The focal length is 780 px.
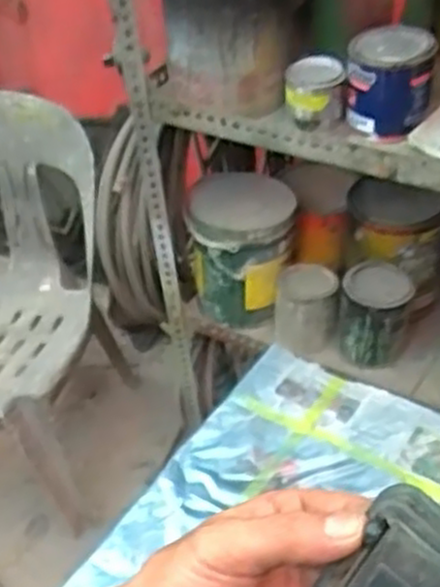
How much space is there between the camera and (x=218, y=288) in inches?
50.08

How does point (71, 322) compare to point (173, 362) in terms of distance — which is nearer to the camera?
point (71, 322)

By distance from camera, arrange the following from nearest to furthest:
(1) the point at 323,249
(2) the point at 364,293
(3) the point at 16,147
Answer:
(2) the point at 364,293 < (1) the point at 323,249 < (3) the point at 16,147

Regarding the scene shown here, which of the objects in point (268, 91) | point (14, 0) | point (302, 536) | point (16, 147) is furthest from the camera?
point (14, 0)

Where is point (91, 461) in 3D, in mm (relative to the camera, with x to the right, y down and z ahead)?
(-285, 373, 1696)

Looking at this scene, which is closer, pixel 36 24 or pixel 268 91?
pixel 268 91

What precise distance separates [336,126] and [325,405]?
35.8 cm

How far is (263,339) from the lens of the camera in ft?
4.209

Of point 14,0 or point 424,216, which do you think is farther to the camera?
point 14,0

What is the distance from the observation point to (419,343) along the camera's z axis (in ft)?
4.093

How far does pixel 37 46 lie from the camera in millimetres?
1876

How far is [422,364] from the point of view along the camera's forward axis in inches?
47.63

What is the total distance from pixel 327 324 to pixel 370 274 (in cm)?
10.5

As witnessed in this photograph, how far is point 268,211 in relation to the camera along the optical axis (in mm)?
1198

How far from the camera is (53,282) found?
63.58 inches

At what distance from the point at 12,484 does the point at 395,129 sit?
1178 mm

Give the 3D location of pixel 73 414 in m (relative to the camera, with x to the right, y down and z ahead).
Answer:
(-0.350, 0.288, 1.832)

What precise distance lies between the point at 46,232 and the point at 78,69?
456 millimetres

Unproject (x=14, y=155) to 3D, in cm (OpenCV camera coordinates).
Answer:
(-38.4, -25.4, 148.5)

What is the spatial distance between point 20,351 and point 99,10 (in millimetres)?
757

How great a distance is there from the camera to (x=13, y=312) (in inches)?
62.54

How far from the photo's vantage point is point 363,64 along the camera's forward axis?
3.049ft

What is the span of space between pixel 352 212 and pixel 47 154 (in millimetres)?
593
